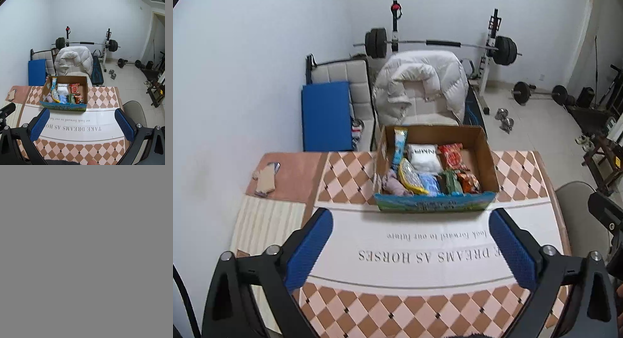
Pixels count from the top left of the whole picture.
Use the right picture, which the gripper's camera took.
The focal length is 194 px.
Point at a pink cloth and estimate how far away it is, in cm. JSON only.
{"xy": [394, 184], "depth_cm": 54.4}
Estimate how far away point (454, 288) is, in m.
0.398
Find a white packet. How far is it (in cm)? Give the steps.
Position in the image: (423, 156)
Edges: (408, 159), (439, 159)
Apparent size = 439 - 408 = 31 px
Actual size: about 9.5 cm
Distance from the camera = focal length * actual size / apparent size = 194 * 9.5 / 31 = 59.5 cm
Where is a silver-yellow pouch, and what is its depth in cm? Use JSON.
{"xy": [410, 180], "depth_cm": 53.7}
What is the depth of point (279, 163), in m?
0.649
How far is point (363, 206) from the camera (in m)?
0.554
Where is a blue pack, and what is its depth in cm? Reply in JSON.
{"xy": [430, 183], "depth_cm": 55.9}
